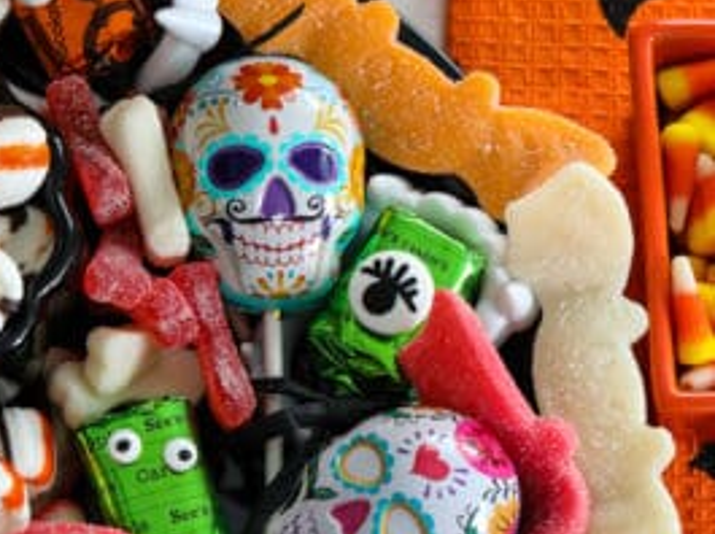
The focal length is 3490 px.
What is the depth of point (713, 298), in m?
0.73
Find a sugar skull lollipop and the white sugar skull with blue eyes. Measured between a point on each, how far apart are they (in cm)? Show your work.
Sugar skull lollipop: at (392, 521), depth ≈ 65.5 cm
White sugar skull with blue eyes: at (271, 179), depth ≈ 67.0 cm
Gap in the image plane ≈ 7.0 cm
Depth gap = 67.0 − 65.5 = 1.5 cm
Distance = √(gap in the image plane² + depth gap²) = √(7.0² + 1.5²) = 7.2 cm
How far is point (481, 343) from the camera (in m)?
0.67
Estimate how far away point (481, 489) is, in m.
0.66
